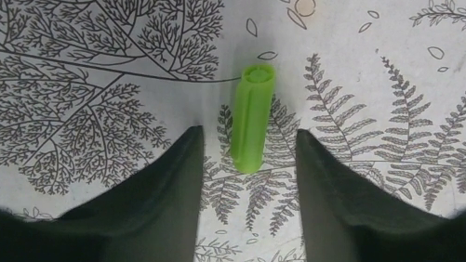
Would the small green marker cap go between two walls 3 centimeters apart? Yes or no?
Yes.
